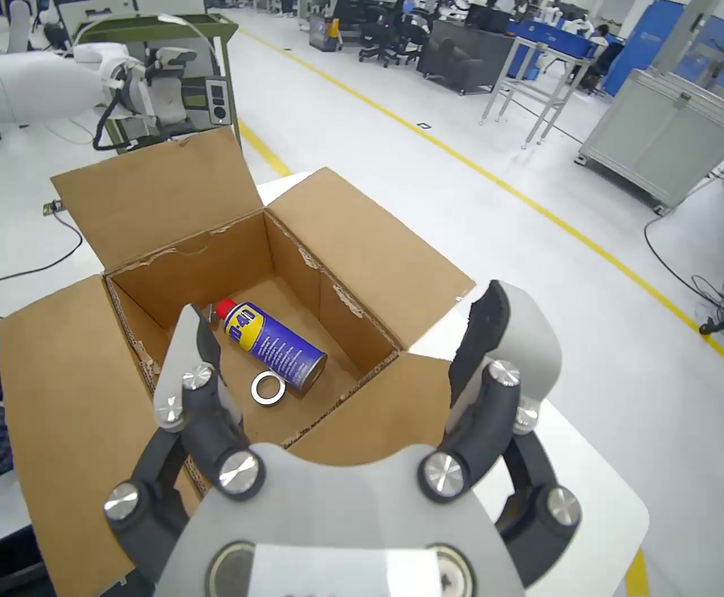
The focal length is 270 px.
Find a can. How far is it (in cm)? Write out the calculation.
Position in the image: (277, 347)
Edges: (256, 358), (280, 322)
Size in the image = sqrt((280 - 256)**2 + (358 - 322)**2) = 43 px
Physical size ~ 6.3 cm
Depth = focal length * physical size / size in the image = 270 * 6.3 / 43 = 39.6 cm
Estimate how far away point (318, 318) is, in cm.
48.3
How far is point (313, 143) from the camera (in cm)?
205.8
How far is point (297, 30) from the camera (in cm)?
398.1
